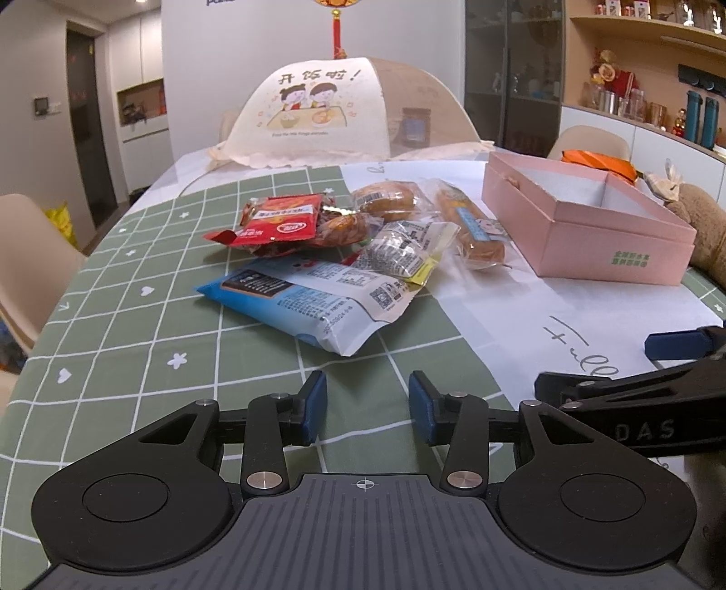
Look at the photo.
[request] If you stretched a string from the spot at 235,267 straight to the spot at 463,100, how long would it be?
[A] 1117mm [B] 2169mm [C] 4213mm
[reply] B
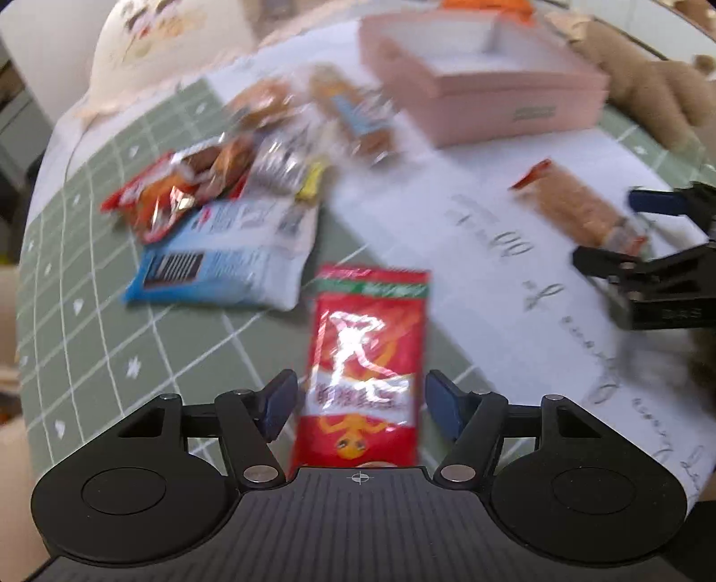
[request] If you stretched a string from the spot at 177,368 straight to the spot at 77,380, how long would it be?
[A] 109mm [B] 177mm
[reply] A
